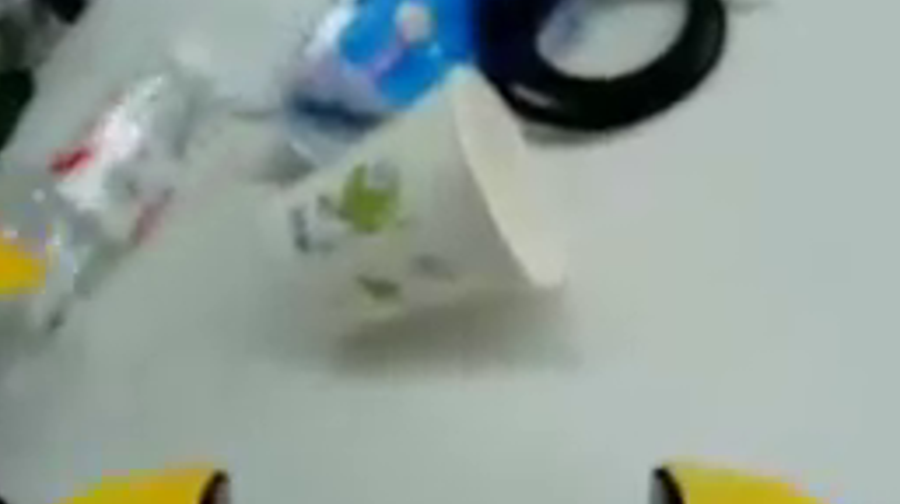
[request] How wide is the paper cup where the fingers would close on it? (in m)
[reply] 0.056
